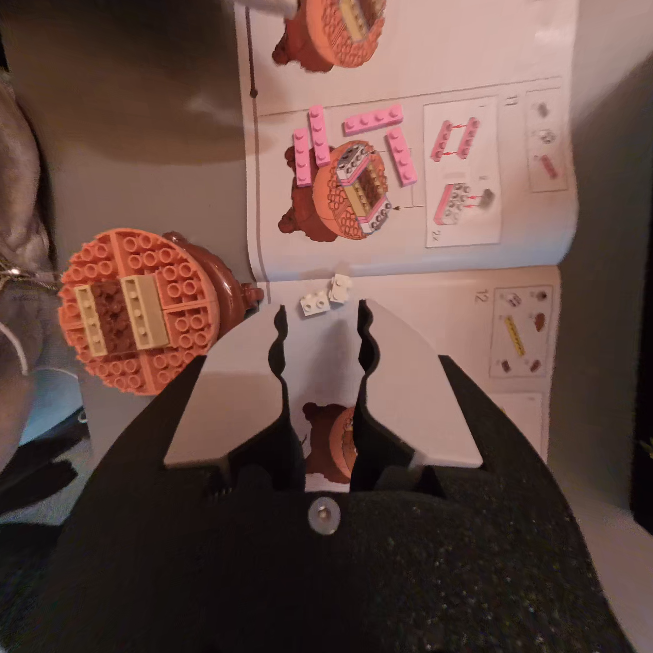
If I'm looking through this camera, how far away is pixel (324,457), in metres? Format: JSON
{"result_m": 0.188}
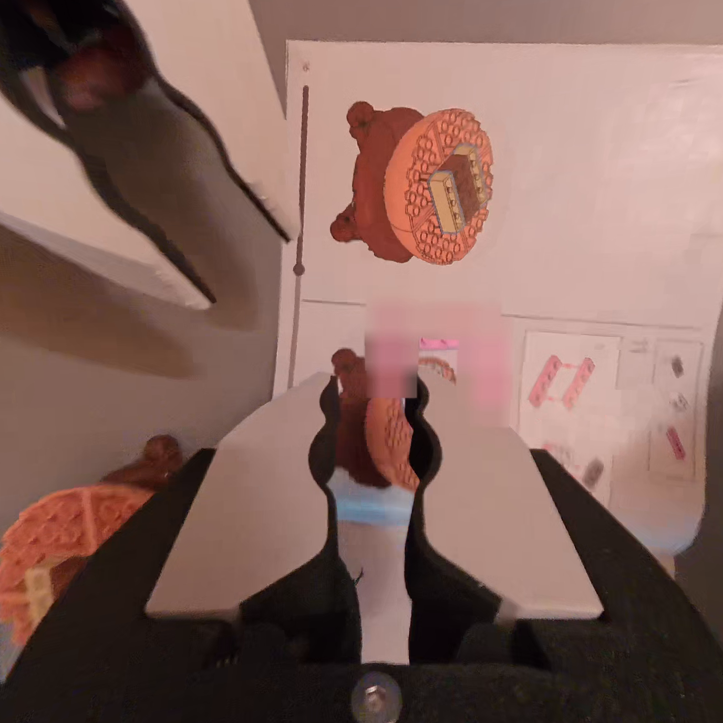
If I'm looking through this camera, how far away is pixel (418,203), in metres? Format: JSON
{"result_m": 0.178}
